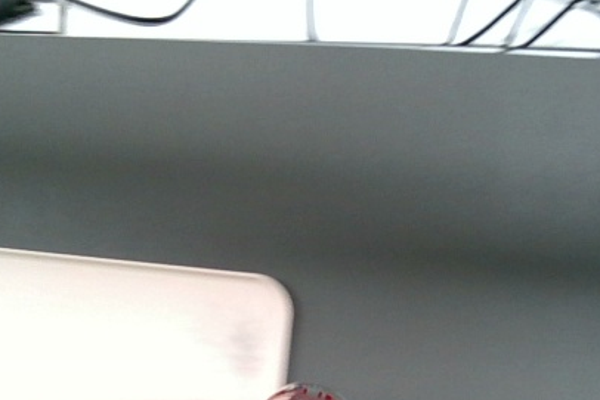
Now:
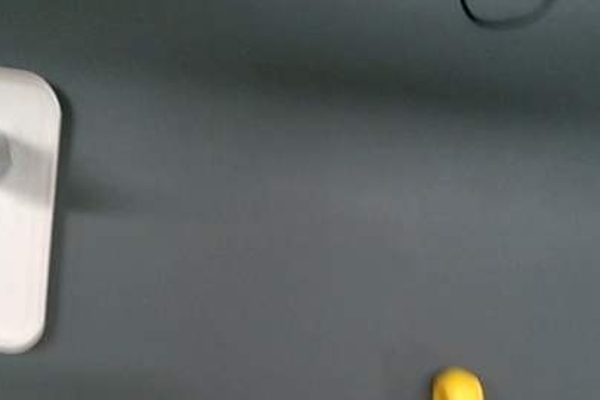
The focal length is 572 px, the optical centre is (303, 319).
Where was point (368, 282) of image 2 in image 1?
out of view
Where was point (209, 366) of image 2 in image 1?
out of view
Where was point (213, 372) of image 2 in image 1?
out of view
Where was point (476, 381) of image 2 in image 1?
out of view
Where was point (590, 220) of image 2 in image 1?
out of view
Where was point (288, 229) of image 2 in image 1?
out of view
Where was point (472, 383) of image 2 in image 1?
out of view
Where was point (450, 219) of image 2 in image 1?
out of view
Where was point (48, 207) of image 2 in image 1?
out of view
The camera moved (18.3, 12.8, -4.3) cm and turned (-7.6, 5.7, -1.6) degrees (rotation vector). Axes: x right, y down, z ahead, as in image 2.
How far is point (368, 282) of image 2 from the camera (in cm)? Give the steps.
In image 1: out of view, so can't triangulate
Depth by eye ≈ 57.5 cm
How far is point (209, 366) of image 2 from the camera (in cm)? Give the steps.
In image 1: out of view, so can't triangulate
Depth by eye ≈ 58.0 cm
